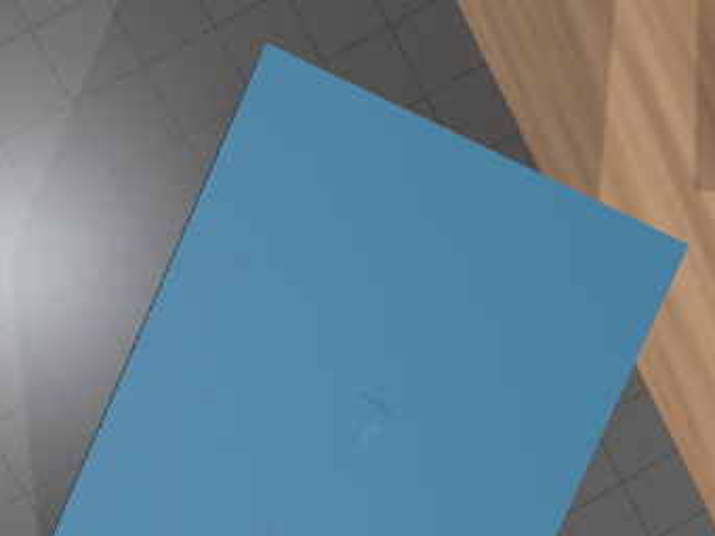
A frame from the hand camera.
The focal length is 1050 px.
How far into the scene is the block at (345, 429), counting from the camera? 11.8 cm
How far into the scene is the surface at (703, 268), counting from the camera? 15.5 cm
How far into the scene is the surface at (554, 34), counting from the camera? 14.9 cm
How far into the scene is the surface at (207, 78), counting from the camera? 14.1 cm
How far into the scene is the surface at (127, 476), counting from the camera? 11.5 cm
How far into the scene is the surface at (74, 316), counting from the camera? 14.0 cm
